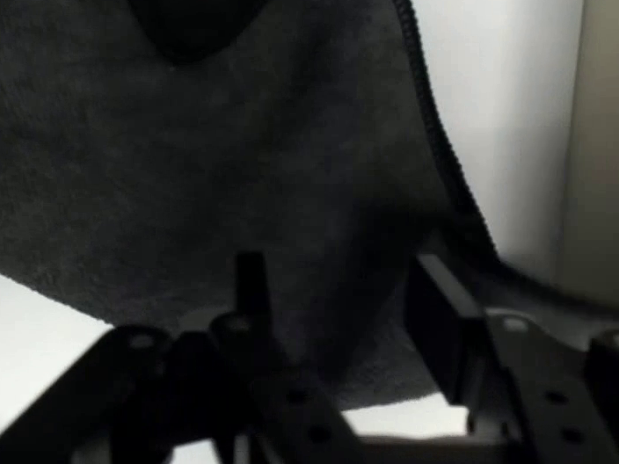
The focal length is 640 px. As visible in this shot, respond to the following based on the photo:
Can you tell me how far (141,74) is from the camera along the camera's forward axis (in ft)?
0.676

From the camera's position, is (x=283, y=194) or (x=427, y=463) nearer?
(x=427, y=463)

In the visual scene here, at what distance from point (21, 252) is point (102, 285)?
0.091 feet

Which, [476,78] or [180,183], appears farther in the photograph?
[476,78]

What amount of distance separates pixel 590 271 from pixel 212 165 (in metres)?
0.128

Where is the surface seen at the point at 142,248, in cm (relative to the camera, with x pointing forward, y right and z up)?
(20.7, -5.5, -0.5)

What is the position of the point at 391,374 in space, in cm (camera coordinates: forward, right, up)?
(20.1, 2.4, -4.3)

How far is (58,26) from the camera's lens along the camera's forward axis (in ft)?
0.653

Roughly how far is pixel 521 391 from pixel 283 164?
0.124 metres

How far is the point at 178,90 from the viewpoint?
0.685ft

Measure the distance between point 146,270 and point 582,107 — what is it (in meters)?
0.161

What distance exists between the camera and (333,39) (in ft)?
0.690

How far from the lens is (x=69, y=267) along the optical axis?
0.200m

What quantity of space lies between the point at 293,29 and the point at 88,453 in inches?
6.27

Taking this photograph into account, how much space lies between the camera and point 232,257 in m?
0.209

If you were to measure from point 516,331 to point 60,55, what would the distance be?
0.515ft

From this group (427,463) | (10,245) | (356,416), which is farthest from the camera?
(356,416)

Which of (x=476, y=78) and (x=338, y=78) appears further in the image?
(x=476, y=78)

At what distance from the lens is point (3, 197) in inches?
7.64

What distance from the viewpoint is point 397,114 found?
20.8cm

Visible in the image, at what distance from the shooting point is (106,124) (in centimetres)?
20.5

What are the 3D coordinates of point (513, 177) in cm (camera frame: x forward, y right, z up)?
(24.2, 7.1, 1.9)

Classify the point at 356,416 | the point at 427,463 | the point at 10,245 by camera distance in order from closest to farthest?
1. the point at 427,463
2. the point at 10,245
3. the point at 356,416
